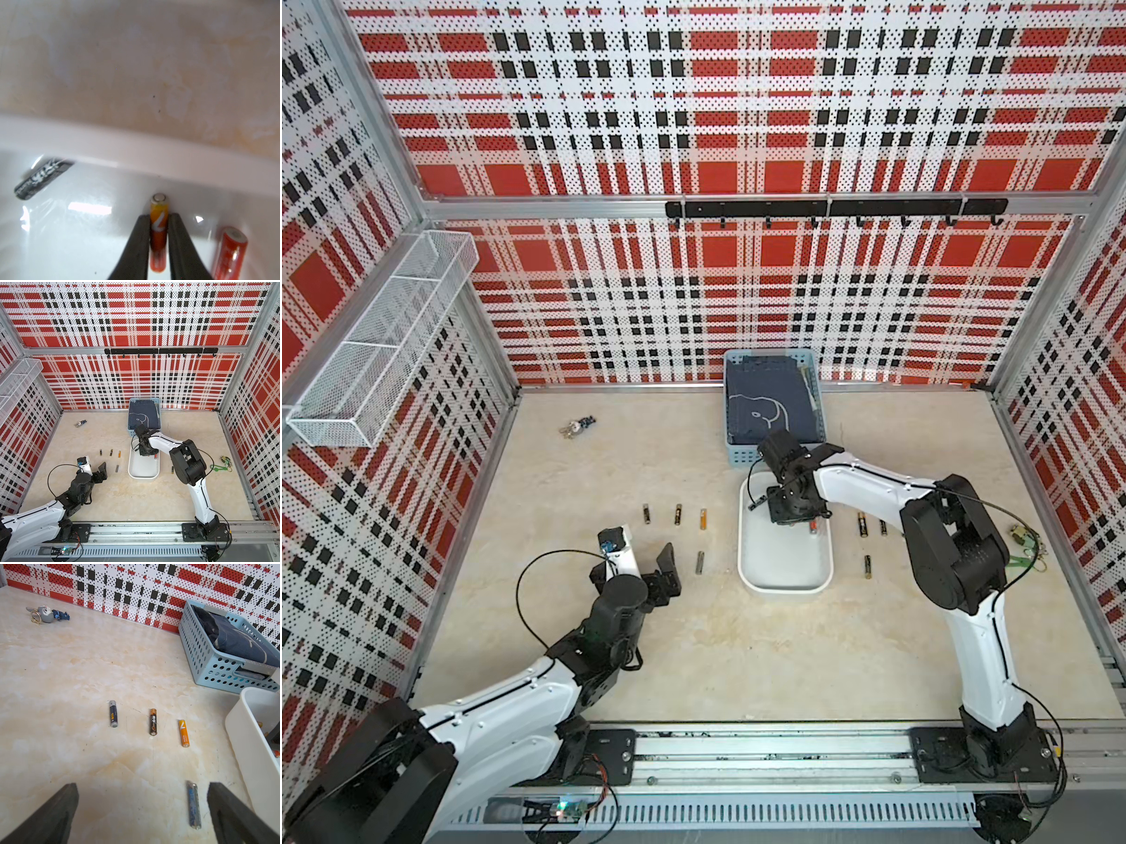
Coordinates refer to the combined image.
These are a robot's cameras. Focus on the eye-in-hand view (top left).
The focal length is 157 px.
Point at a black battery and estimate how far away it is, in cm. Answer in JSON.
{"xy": [42, 179], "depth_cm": 8.5}
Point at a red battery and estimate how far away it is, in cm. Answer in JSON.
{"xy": [231, 252], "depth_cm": 8.7}
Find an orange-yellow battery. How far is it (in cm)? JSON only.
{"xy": [158, 232], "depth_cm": 8.5}
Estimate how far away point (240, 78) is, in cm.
8.5
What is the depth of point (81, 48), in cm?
8.3
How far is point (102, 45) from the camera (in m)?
0.08
